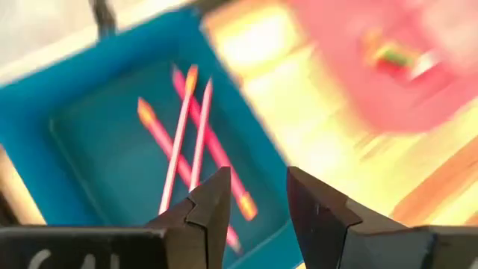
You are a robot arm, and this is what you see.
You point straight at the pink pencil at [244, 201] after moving 6 mm left and 97 mm down.
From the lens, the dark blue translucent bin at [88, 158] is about 246 mm away.
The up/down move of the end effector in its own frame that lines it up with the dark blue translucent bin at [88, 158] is 49 mm down.
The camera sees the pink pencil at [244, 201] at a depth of 258 mm.
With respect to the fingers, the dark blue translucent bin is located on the left.
